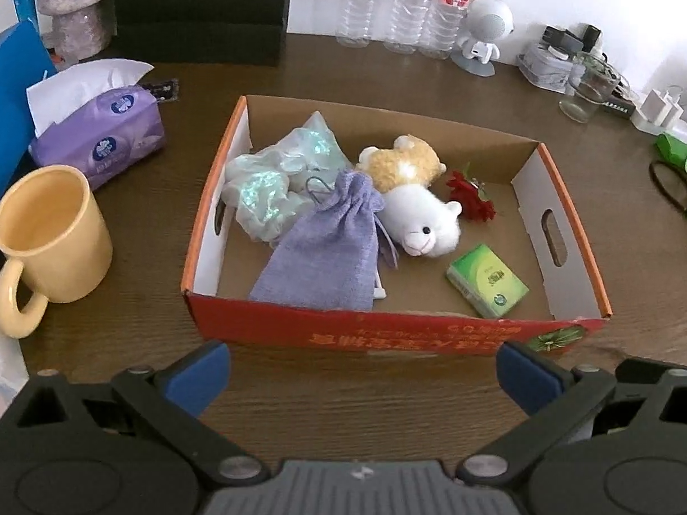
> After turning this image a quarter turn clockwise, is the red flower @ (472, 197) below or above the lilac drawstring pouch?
Below
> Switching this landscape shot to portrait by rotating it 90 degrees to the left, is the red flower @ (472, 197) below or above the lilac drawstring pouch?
Above
